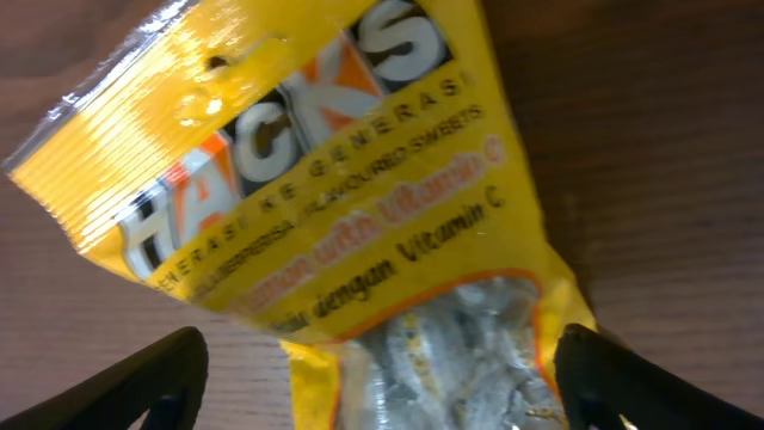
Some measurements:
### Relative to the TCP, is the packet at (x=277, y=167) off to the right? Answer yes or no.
no

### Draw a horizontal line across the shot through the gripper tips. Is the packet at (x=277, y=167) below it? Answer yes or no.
no

